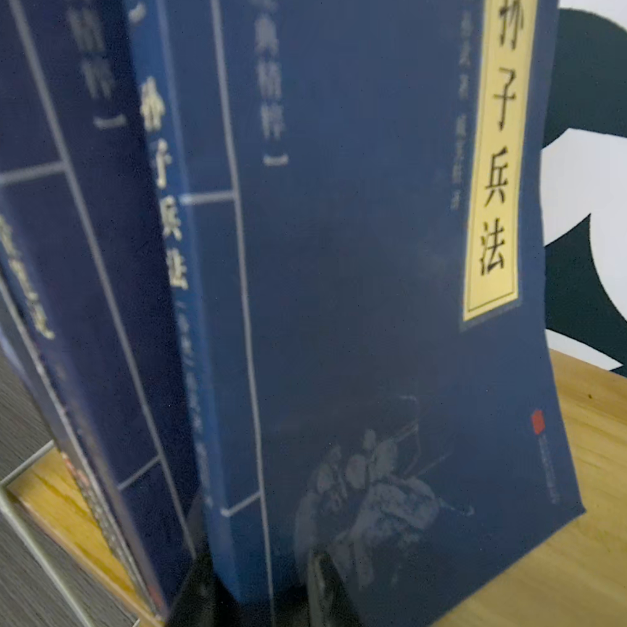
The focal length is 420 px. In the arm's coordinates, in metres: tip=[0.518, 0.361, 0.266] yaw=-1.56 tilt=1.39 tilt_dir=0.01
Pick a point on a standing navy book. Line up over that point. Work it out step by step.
Standing navy book: at (380, 282)
Spot straight below the gripper: (269, 572)
Offset right in the image ≈ 0.021 m
Offset up in the image ≈ 0.033 m
Image right, in the arm's axes = (cos(yaw), sin(yaw)) = (cos(-1.56), sin(-1.56)) = (0.011, -1.000)
Image up, in the arm's axes = (-sin(yaw), cos(yaw)) = (1.000, 0.011)
Move = offset right × image right + offset up × image up = 0.021 × (0.011, -1.000) + 0.033 × (1.000, 0.011) = (0.033, -0.021) m
Goal = tip + move = (0.518, 0.361) + (0.033, -0.021) = (0.551, 0.340) m
Length of the move = √(0.033² + (-0.021)²) = 0.039 m
Lined up already (within 0.02 m)? 0.039 ≥ 0.02, so no
